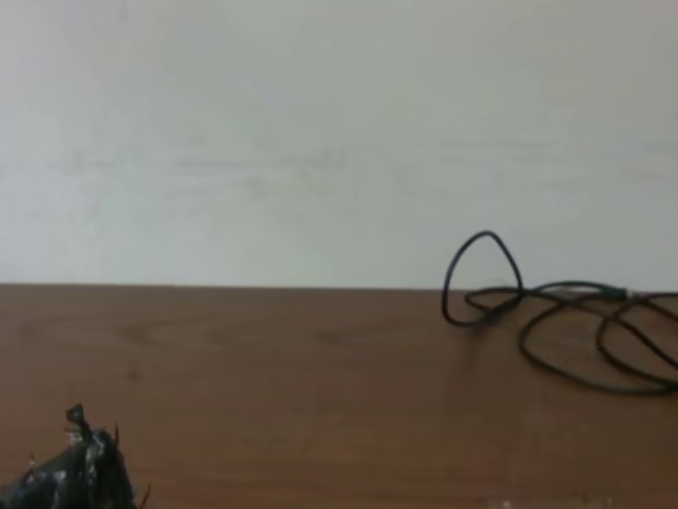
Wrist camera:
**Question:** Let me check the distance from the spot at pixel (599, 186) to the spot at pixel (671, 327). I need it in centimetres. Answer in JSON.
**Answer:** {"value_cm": 14.7}

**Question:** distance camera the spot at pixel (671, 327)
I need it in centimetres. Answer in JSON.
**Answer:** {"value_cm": 51.5}

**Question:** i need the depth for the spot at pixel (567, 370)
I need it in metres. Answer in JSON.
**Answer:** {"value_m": 0.471}

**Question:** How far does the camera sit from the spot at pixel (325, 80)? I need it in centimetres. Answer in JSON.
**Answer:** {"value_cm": 58.5}

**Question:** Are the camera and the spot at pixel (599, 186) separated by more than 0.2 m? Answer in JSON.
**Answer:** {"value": true}

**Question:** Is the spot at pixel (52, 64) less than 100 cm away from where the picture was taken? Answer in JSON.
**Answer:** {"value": true}

